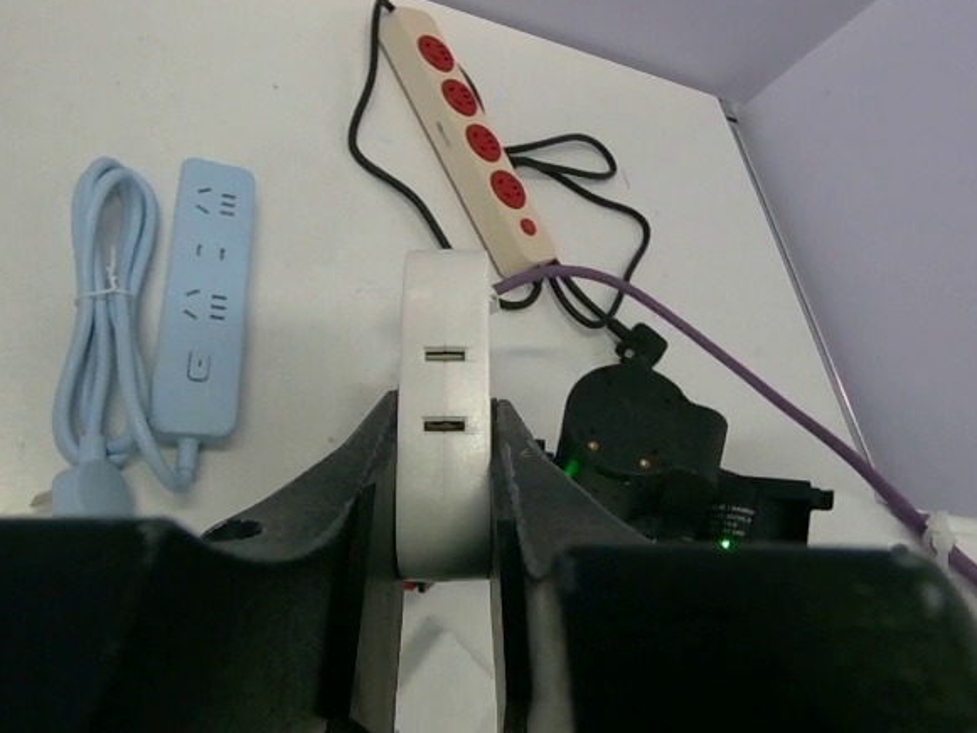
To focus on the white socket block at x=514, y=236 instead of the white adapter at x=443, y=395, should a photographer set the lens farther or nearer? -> Farther.
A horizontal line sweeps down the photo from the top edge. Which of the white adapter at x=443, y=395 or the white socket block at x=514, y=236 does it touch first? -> The white socket block.
